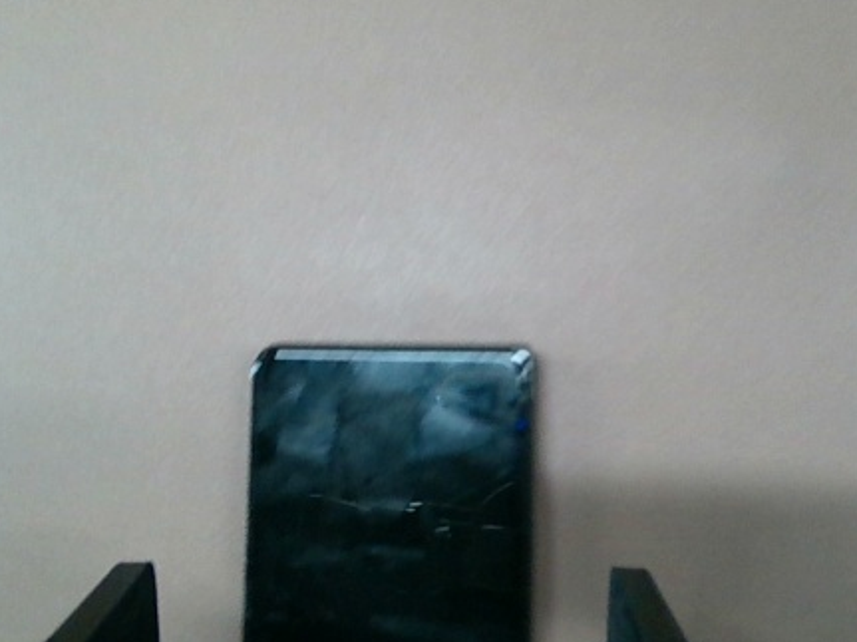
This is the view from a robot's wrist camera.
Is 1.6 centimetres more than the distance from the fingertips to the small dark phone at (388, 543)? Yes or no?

no

